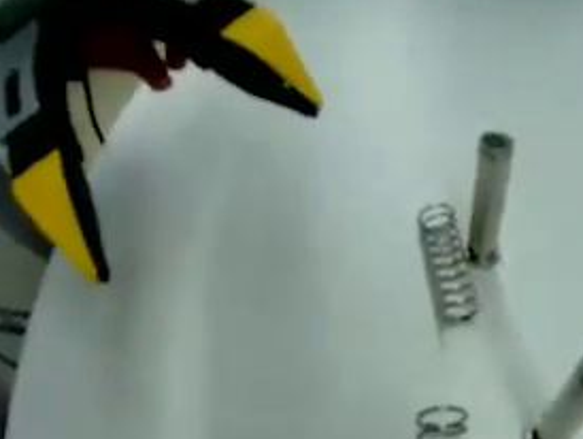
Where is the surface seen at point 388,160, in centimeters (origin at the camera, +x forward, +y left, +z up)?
(22.7, -4.8, 3.1)

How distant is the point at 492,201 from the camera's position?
0.145m

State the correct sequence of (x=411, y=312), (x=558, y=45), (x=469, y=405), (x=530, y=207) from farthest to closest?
1. (x=558, y=45)
2. (x=530, y=207)
3. (x=411, y=312)
4. (x=469, y=405)

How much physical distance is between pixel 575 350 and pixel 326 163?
0.154m

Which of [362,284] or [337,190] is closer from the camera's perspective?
[362,284]

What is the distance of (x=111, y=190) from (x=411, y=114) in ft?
0.627

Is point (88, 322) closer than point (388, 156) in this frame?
Yes

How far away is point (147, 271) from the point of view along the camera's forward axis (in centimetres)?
21.5

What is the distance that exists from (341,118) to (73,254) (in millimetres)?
179

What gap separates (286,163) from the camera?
0.804 feet

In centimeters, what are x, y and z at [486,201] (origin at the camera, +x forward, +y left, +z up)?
(14.6, -6.7, 0.8)

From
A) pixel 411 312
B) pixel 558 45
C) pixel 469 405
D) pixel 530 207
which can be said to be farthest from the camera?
pixel 558 45

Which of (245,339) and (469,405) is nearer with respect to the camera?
(469,405)

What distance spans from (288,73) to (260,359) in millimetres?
102

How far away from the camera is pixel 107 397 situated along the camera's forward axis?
0.172 m

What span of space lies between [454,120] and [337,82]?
0.093 m

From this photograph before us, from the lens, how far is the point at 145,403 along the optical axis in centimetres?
16.5

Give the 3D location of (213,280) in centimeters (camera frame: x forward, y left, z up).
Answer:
(19.9, 3.5, -2.5)

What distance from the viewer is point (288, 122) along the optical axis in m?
0.275

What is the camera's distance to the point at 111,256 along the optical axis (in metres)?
0.232

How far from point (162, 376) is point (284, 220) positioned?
8.9 centimetres

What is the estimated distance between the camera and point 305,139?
0.844ft

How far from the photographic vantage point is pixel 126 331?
0.193m
